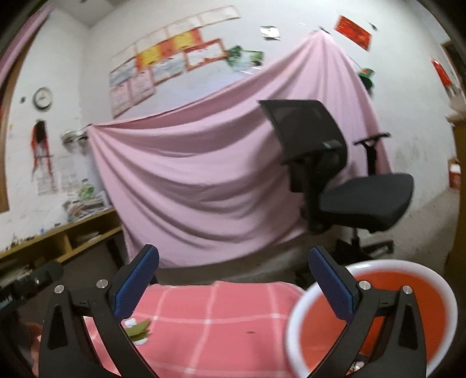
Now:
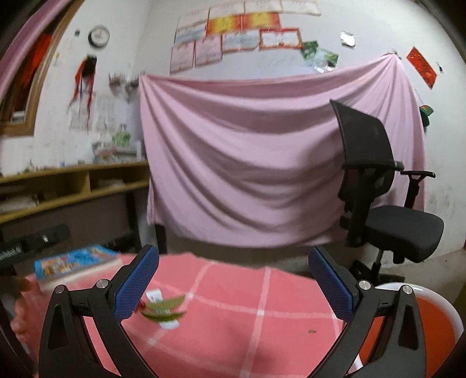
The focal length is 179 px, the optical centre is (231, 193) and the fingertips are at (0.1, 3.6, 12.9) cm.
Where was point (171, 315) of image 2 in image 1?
[142, 334]
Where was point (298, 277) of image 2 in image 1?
[243, 285]
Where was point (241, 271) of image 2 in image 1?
[193, 290]
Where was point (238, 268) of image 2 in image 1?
[191, 288]
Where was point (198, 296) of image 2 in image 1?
[160, 317]
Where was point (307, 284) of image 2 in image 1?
[251, 290]
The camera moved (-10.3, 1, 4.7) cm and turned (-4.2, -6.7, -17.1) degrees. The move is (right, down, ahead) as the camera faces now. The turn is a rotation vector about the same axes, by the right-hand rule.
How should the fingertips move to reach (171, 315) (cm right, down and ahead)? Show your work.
In image 1: (142, 334)
Lens distortion: too large to triangulate
Depth by eye ≈ 18.2 cm
Right of the camera ≈ -7.7 cm
Down from the camera ≈ 15.6 cm
Offset = (right, down, depth) − fingertips = (-7.7, 15.6, 18.2) − (0.1, 3.6, 12.9) = (-7.8, 12.0, 5.3) cm
Between the fingers? no
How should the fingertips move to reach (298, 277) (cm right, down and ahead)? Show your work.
In image 1: (243, 285)
Lens distortion: too large to triangulate
Depth by eye ≈ 26.5 cm
Right of the camera ≈ 11.3 cm
Down from the camera ≈ 14.1 cm
Offset = (right, down, depth) − fingertips = (11.3, 14.1, 26.5) − (0.1, 3.6, 12.9) = (11.2, 10.5, 13.6) cm
Between the fingers? no
